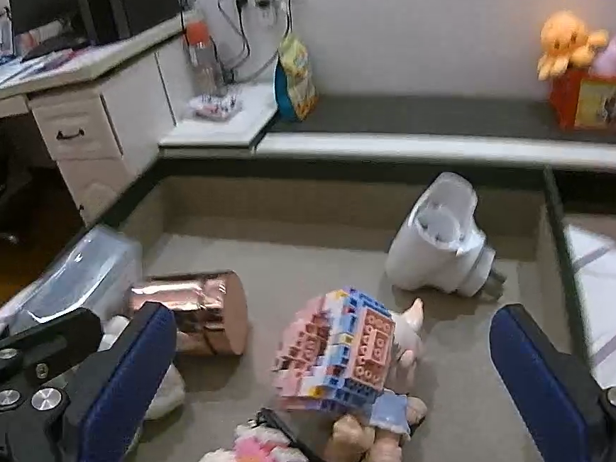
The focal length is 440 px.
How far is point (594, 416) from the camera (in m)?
0.061
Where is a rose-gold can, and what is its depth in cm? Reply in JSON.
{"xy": [197, 310], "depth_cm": 19.5}
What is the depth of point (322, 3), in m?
1.183
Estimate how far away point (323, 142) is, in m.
1.076
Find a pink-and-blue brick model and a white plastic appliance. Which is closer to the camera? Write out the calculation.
Pink-and-blue brick model: pixel (339, 353), depth: about 14.4 cm
White plastic appliance: pixel (442, 239), depth: about 22.0 cm
Compare the depths: 14.4 < 22.0
Closer to the camera: pink-and-blue brick model
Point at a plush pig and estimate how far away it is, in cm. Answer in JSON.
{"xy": [382, 424], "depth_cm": 14.9}
